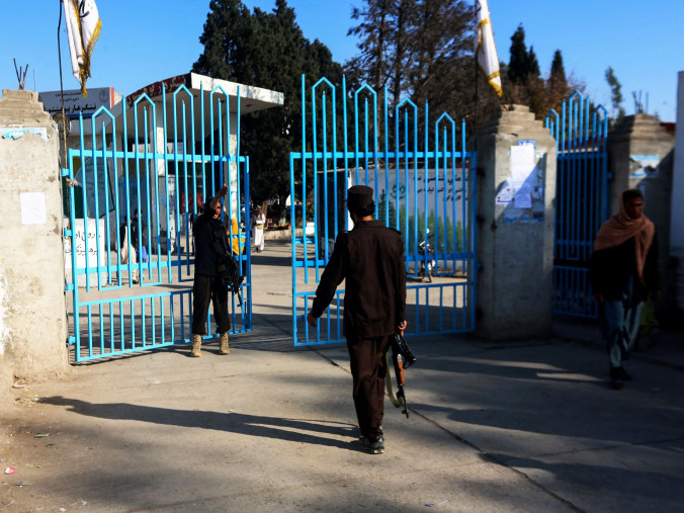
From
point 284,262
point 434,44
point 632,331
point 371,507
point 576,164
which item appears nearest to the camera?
point 371,507

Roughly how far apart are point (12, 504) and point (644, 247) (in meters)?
5.29

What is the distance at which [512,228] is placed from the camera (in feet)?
24.9

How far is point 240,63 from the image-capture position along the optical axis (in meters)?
28.1

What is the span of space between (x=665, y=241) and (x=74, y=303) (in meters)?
7.19

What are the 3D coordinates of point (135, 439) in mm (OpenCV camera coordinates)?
(-1507, 1334, 4625)

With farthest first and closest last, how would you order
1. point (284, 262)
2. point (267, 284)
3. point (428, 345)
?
point (284, 262) > point (267, 284) > point (428, 345)

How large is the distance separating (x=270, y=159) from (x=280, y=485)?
24372 mm

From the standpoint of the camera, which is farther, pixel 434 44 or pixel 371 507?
pixel 434 44

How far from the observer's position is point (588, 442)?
4498 millimetres

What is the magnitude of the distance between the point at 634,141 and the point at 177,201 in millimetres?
5719

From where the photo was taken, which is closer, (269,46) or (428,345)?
(428,345)

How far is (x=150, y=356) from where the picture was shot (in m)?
7.10

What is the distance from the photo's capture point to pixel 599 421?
494cm

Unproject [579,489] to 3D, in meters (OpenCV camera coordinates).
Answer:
(1.41, 1.38, 3.78)

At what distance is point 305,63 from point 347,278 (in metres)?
30.0

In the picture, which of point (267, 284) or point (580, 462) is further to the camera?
point (267, 284)

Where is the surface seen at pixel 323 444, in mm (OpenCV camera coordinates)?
(-133, 1332, 4507)

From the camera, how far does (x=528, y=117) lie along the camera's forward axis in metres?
7.71

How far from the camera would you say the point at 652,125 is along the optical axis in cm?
824

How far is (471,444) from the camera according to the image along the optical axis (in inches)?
177

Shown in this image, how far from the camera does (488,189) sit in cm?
759

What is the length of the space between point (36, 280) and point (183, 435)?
245cm
